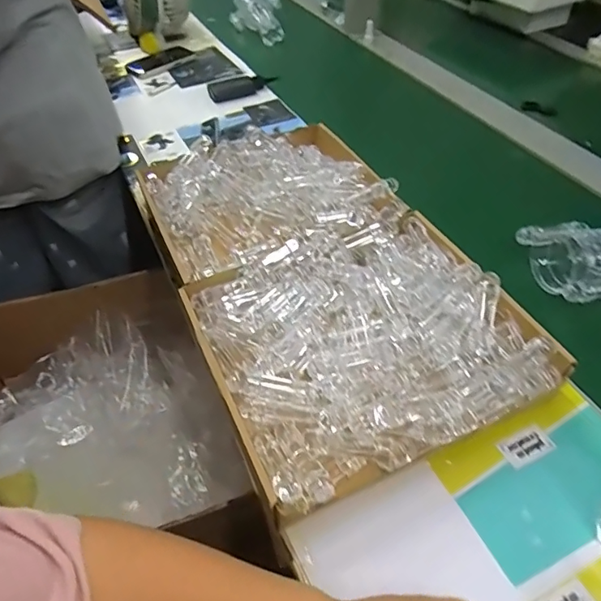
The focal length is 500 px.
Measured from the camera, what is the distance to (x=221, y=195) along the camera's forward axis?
0.713 m

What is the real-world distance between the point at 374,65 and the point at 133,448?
995 mm

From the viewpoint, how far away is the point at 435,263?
55.6cm

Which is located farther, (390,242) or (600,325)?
(600,325)

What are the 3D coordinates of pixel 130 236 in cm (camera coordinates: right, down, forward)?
(-33.5, -12.6, 96.8)

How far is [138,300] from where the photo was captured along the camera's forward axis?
0.828m

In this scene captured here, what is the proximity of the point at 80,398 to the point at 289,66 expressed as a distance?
92.9 centimetres

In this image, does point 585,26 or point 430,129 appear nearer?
point 430,129

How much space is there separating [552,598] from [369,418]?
19.4 centimetres

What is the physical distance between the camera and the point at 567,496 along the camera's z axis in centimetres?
44.5

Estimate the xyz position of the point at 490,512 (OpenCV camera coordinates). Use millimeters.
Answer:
(166, 185, 439)

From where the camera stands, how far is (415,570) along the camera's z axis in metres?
0.420

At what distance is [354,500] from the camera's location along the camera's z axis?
0.453 metres

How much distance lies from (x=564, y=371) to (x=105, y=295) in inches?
25.67

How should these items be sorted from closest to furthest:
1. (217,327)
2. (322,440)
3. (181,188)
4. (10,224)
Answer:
(322,440), (217,327), (181,188), (10,224)

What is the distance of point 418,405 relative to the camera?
0.456 m

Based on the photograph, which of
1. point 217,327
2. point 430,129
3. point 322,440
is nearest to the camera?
point 322,440

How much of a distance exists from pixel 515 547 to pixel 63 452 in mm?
591

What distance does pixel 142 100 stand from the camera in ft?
3.261

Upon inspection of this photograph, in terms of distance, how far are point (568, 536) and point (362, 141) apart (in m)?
1.064

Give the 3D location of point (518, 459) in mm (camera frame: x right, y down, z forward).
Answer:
(204, 149, 469)

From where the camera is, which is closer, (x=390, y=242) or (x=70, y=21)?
(x=390, y=242)

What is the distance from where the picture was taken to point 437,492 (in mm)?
452
